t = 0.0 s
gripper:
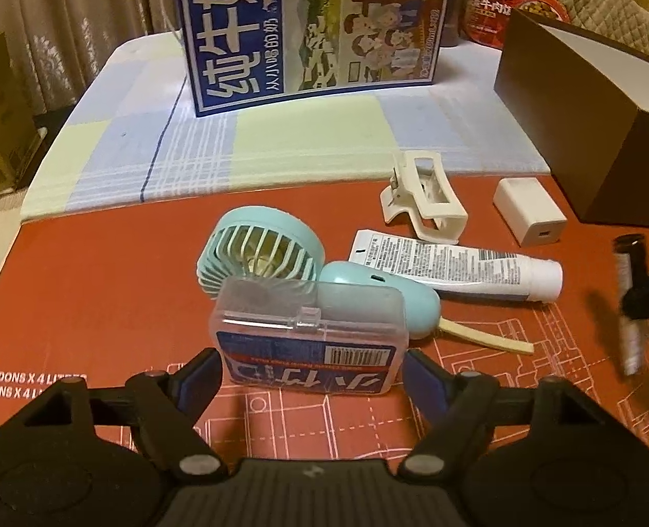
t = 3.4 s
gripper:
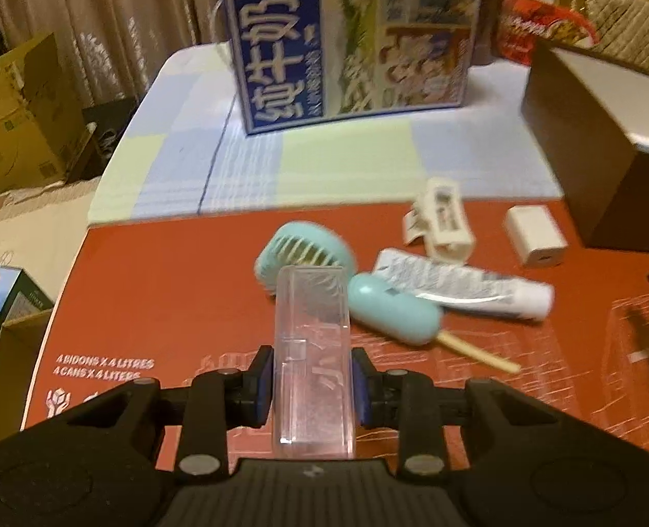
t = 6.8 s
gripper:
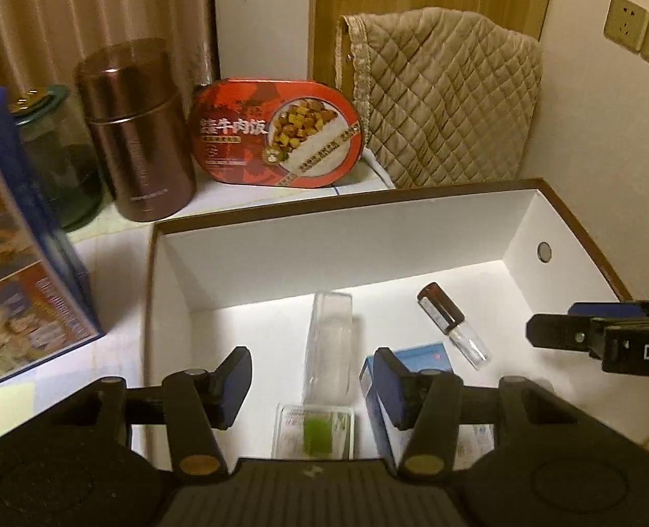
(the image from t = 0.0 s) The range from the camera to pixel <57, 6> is 0.940 meters.
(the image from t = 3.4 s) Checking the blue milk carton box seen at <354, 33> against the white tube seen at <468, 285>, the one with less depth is the white tube.
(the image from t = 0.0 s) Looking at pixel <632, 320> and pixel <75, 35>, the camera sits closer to pixel <632, 320>.
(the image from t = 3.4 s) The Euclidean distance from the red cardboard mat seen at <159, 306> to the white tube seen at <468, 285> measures 0.240 meters.
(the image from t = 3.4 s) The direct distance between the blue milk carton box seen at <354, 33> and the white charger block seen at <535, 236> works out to 0.263 meters.
